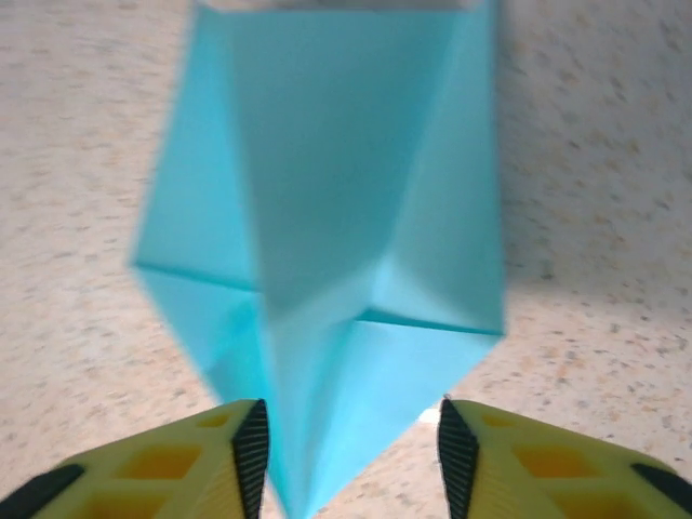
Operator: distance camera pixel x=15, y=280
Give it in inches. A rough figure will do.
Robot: 9 inches
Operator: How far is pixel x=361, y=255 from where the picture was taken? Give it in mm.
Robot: 148 millimetres
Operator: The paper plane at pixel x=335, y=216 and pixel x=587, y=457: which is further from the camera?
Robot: the paper plane at pixel x=335, y=216
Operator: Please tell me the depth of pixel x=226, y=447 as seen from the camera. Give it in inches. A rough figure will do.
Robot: 3 inches
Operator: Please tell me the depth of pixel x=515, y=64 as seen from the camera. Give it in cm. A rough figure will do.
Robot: 13 centimetres
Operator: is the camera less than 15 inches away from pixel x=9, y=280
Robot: yes
